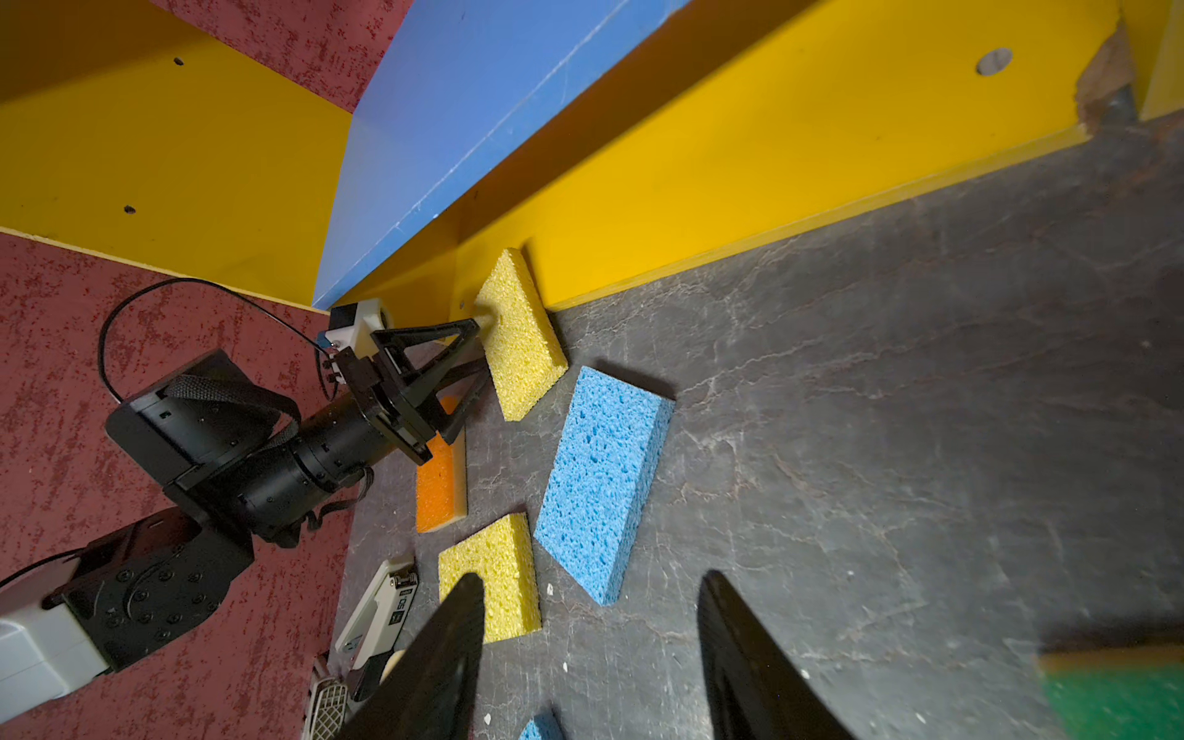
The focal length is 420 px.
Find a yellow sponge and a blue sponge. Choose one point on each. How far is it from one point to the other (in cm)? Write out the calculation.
Yellow sponge: at (495, 553), depth ≈ 32.3 cm
Blue sponge: at (618, 420), depth ≈ 26.0 cm
Difference across the image ≈ 13.9 cm
Depth difference = 32.3 - 26.0 = 6.3 cm
Total distance = √(difference across the image² + depth difference²) = √(13.9² + 6.3²) = 15.3 cm
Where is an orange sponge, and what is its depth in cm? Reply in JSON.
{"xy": [441, 497], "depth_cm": 39.4}
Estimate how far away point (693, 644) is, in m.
0.212
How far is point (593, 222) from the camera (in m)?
0.317
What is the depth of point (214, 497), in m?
0.279
